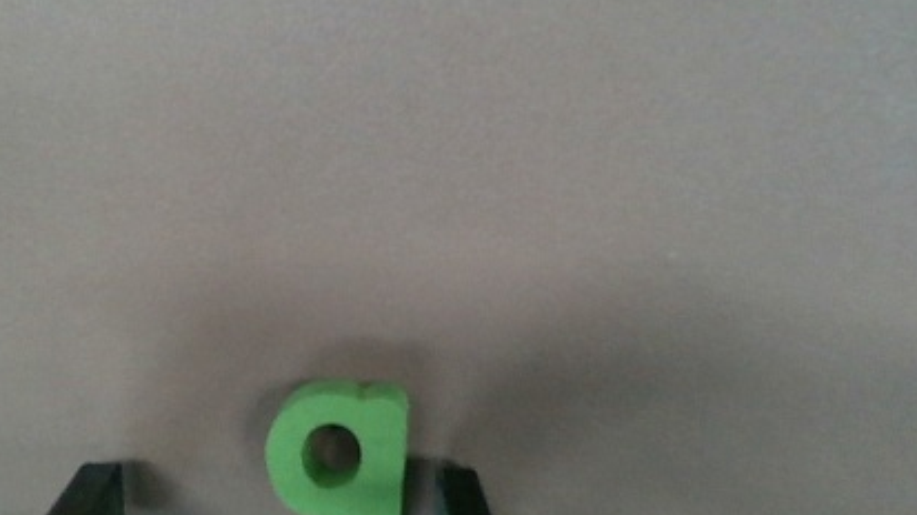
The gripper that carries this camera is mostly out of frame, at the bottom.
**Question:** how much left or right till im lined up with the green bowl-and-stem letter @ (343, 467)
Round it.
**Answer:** 1 cm to the right

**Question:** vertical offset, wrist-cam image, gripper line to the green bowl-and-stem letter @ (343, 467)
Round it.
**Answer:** 1 cm up

